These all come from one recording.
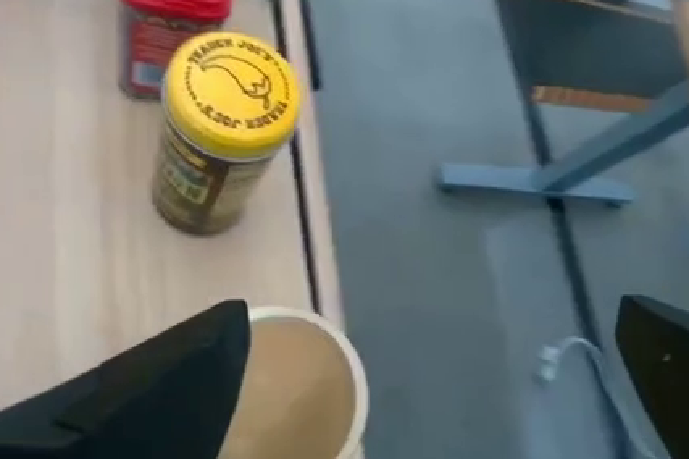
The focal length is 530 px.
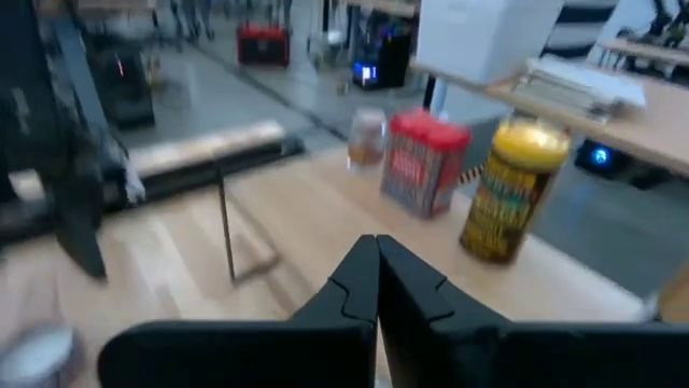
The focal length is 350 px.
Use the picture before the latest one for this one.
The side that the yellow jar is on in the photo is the left.
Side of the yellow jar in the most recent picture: right.
